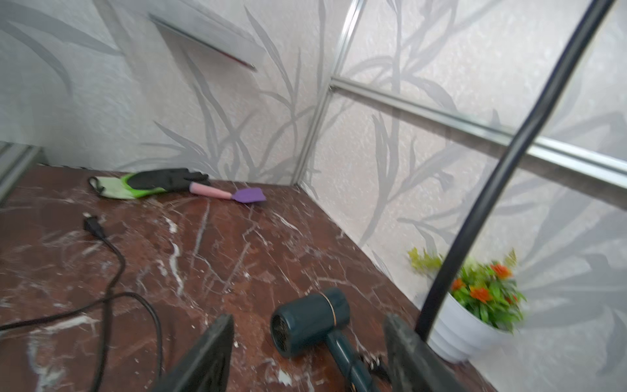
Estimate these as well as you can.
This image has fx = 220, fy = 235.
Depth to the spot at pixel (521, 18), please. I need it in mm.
427 mm
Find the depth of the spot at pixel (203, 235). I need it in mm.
463 mm
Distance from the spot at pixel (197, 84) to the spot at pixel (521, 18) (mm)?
748 mm
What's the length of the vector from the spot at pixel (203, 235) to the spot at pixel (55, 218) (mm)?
233 mm
